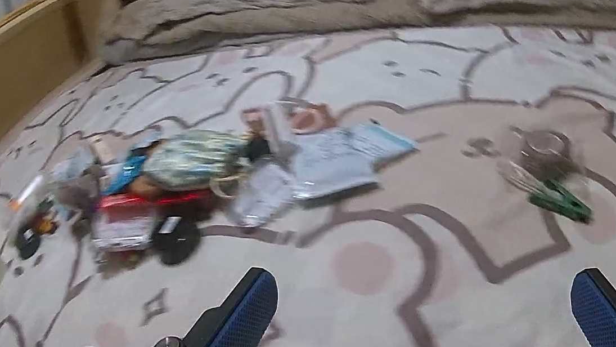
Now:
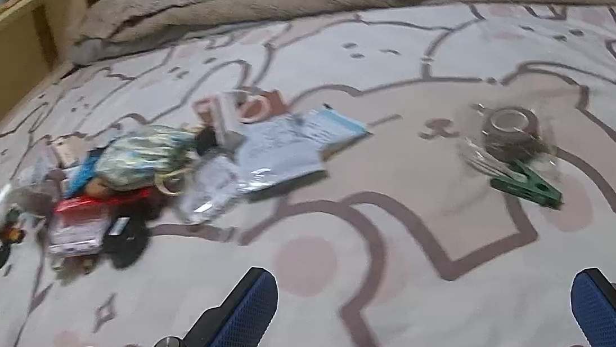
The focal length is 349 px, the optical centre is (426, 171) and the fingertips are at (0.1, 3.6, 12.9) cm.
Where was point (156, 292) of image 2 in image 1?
[207, 289]
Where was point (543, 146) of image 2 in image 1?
[575, 167]
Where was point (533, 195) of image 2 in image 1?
[566, 211]
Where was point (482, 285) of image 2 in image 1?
[523, 288]
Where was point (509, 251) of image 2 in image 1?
[546, 259]
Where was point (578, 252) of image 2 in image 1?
[604, 262]
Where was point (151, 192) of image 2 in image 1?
[205, 194]
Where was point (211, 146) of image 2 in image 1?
[263, 154]
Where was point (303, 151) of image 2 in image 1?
[356, 163]
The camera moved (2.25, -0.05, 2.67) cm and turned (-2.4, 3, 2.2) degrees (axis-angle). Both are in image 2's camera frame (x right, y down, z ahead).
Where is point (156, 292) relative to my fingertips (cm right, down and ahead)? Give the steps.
Same point in image 1: (207, 289)
Lens distortion: too large to triangulate
Depth by eye ~ 17.5 cm
Right of the camera ~ -18.5 cm
Down from the camera ~ 8.3 cm
Offset = (right, down, depth) - fingertips = (-18.5, 8.3, 17.5) - (0.1, 3.6, 12.9) = (-18.6, 4.7, 4.6) cm
Would the fingertips close on that exact spot? no
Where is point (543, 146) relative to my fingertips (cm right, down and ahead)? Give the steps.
Same point in image 1: (575, 167)
Lens distortion: too large to triangulate
Depth by eye ~ 27.8 cm
Right of the camera ~ 9.8 cm
Down from the camera ~ -2.0 cm
Offset = (right, down, depth) - fingertips = (9.8, -2.0, 27.8) - (0.1, 3.6, 12.9) = (9.7, -5.6, 14.9) cm
Would the fingertips close on that exact spot? no
